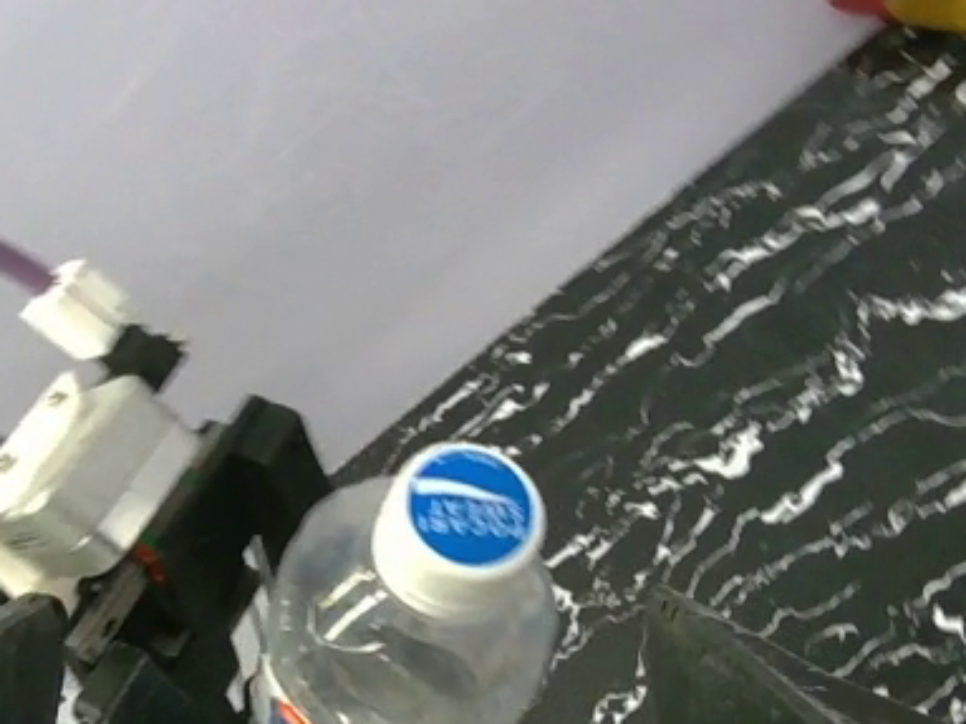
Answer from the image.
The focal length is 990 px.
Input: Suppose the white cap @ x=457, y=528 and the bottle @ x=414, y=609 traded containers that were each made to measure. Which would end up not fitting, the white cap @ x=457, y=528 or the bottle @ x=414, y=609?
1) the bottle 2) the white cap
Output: 1
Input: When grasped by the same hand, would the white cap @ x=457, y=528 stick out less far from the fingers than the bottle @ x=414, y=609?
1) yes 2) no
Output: 1
